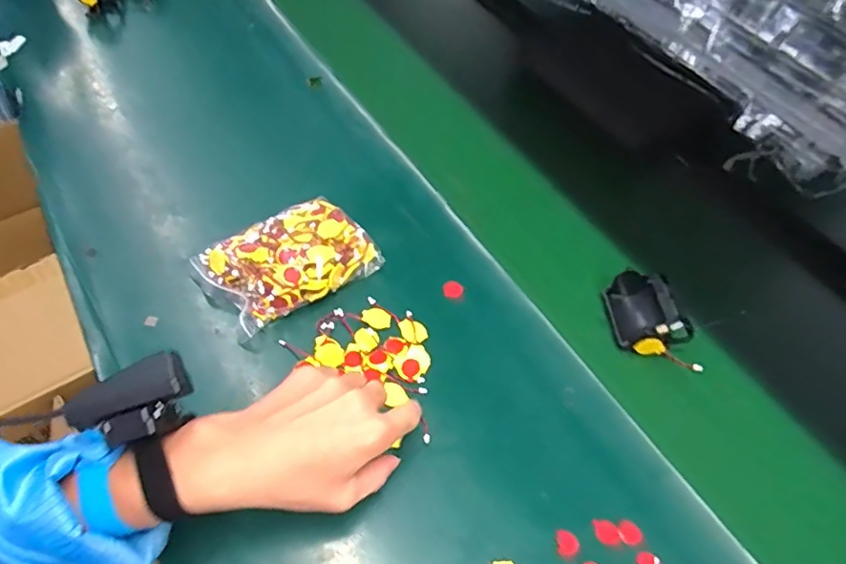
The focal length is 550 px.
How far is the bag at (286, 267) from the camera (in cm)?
49.6
